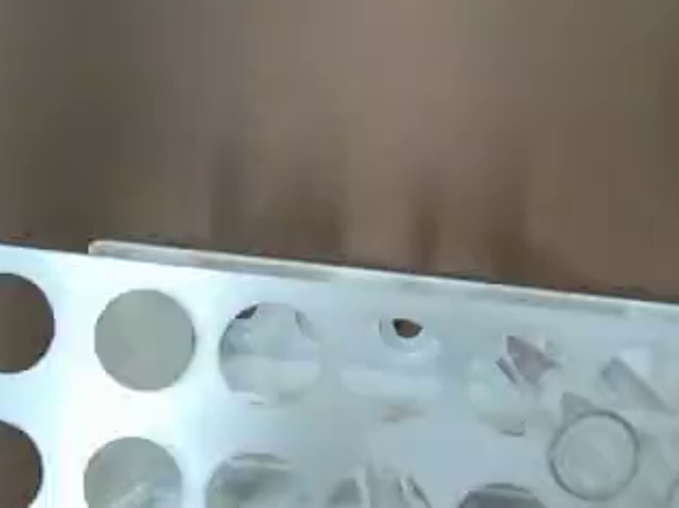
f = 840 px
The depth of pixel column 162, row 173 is 28.9 centimeters.
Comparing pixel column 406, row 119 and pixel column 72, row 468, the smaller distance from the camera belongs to pixel column 72, row 468.
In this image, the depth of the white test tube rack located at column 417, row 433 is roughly 18.3 centimeters.
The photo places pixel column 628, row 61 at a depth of 27.1 centimeters.
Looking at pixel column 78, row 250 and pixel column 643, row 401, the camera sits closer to pixel column 643, row 401.
